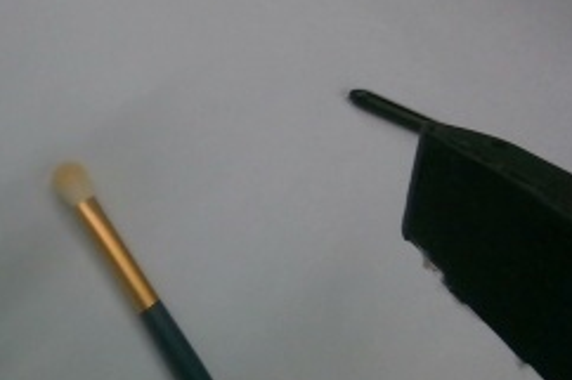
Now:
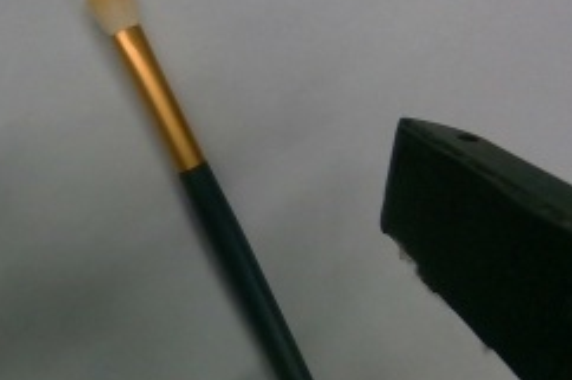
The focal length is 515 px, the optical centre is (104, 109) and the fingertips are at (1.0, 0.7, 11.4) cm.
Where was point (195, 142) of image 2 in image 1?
[149, 285]
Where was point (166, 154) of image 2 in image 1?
[126, 299]
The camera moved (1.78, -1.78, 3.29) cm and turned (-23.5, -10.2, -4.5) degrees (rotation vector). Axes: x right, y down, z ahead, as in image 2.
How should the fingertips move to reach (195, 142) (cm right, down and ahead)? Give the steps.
Same point in image 1: (149, 285)
Lens distortion: small
With the camera's turn undone = (149, 285) rotated by (23.5, 10.2, 4.5) degrees = (234, 75)
Parallax in y = 75 − 142 = -67 px
Pixels from centre = 75 − 109 = -34 px
Depth = (focal length × move down − pixels from centre × move ahead) ÷ parallax = (515 × (-1.78) − (-34) × 3.29) ÷ (-67) = (-916.7 − (-111.86)) ÷ (-67) = -804.84 ÷ (-67) = 12.0 cm
Right of the camera = (x − centre x) × depth ÷ focal length = (195 − 104) × 12.0 ÷ 515 = 2.1 cm
Down from the camera = (y − centre y) × depth ÷ focal length = (142 − 109) × 12.0 ÷ 515 = 0.8 cm
Offset = (right, down, depth) − fingertips = (2.1, 0.8, 12.0) − (1.0, 0.7, 11.4) = (1.1, 0.1, 0.6) cm
Would the fingertips close on that exact spot? maybe
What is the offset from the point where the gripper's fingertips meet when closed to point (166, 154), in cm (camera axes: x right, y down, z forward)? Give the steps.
Same point in image 1: (126, 299)
Lens distortion: small
With the camera's turn undone = (126, 299) rotated by (23.5, 10.2, 4.5) degrees = (210, 86)
Parallax in y = 86 − 154 = -68 px
Pixels from centre = 86 − 109 = -23 px
Depth = (focal length × move down − pixels from centre × move ahead) ÷ parallax = (515 × (-1.78) − (-23) × 3.29) ÷ (-68) = (-916.7 − (-75.67)) ÷ (-68) = -841.03 ÷ (-68) = 12.4 cm
Right of the camera = (x − centre x) × depth ÷ focal length = (166 − 104) × 12.4 ÷ 515 = 1.5 cm
Down from the camera = (y − centre y) × depth ÷ focal length = (154 − 109) × 12.4 ÷ 515 = 1.1 cm
Offset = (right, down, depth) − fingertips = (1.5, 1.1, 12.4) − (1.0, 0.7, 11.4) = (0.5, 0.4, 1.0) cm
Would the fingertips close on that exact spot? maybe
